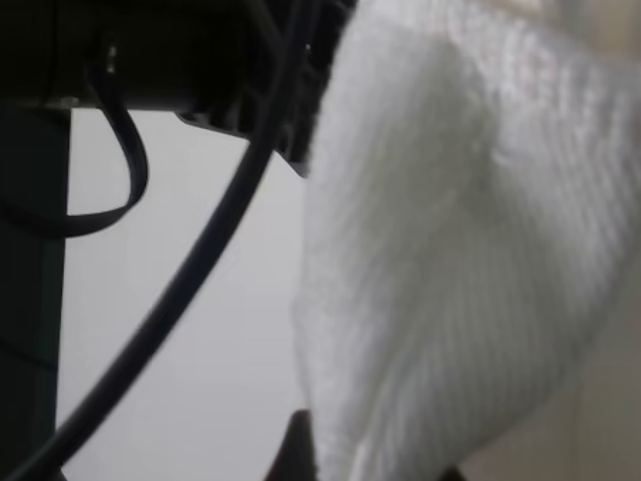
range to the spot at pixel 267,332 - 43 centimetres
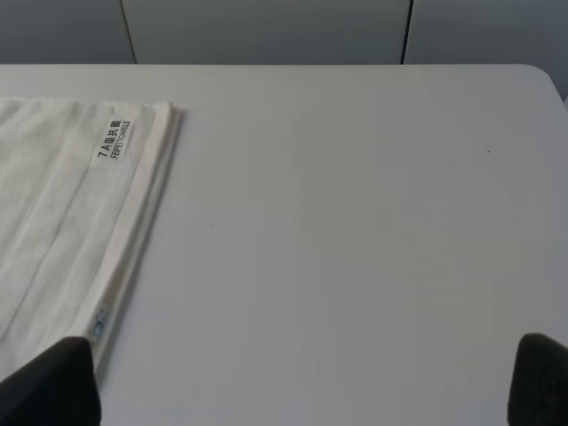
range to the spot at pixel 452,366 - 38 centimetres
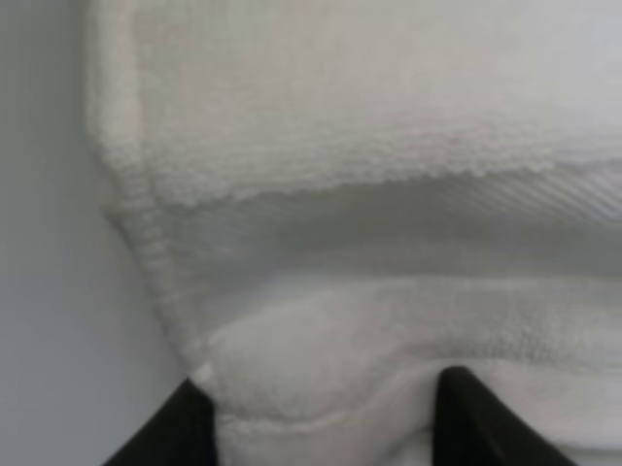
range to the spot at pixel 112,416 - 13 centimetres
